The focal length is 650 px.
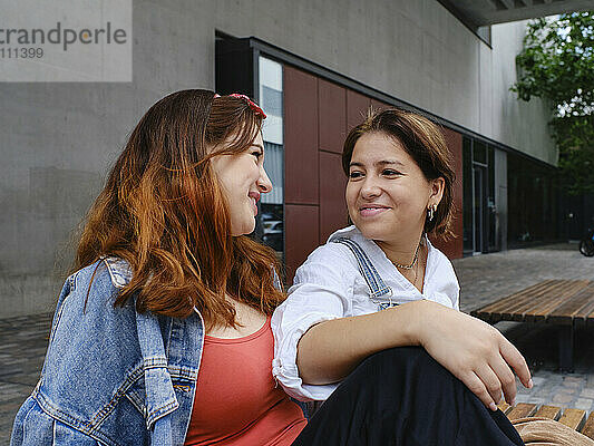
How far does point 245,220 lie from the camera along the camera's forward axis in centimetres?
147

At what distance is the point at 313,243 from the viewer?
1034 cm

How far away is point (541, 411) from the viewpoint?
98.6 inches

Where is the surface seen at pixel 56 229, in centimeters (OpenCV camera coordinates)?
(-266, 7, 721)

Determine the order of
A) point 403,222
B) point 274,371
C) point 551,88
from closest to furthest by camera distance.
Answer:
1. point 274,371
2. point 403,222
3. point 551,88

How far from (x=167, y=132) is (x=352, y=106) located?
10.6 meters

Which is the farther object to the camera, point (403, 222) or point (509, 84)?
point (509, 84)

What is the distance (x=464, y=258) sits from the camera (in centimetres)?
1841

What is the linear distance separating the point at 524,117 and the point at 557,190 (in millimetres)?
7779

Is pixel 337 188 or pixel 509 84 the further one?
pixel 509 84

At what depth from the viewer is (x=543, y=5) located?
1817cm

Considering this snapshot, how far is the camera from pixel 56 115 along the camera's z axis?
7.15 metres

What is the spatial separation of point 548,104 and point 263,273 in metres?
30.0

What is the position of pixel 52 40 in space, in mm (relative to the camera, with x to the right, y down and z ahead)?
(-2661, -1987, 7128)

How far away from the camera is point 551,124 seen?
27.9 metres

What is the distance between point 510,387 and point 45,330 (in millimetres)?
5733

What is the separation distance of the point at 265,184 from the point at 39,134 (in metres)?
6.17

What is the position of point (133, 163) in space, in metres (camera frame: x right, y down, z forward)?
(-0.35, -0.13, 1.39)

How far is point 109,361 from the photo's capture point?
116 cm

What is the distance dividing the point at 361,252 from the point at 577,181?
93.9 feet

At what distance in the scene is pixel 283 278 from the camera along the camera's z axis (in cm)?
190

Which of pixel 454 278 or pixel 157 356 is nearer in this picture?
pixel 157 356

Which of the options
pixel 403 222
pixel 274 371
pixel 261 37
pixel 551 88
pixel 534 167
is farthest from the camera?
pixel 534 167
